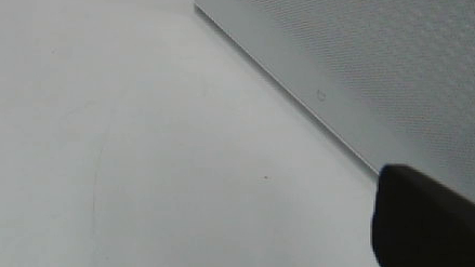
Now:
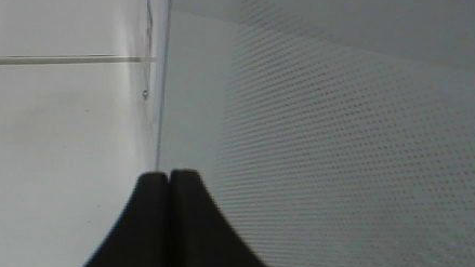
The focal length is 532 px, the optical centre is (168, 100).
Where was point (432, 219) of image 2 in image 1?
out of view
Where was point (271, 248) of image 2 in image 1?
out of view
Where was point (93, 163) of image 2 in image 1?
out of view
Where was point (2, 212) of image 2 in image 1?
out of view
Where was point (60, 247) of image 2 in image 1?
[135, 6]
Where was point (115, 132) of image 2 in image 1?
out of view
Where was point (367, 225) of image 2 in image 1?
out of view
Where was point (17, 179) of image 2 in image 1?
out of view
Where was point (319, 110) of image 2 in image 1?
out of view
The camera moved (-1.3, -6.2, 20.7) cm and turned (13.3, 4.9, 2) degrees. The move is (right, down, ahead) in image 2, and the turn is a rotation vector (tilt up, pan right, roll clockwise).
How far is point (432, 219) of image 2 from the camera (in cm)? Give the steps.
Match in image 1: out of view, so can't triangulate
Depth by eye ≈ 17.4 cm
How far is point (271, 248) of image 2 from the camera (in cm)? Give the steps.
Match in image 1: out of view, so can't triangulate
Depth by eye ≈ 24.6 cm
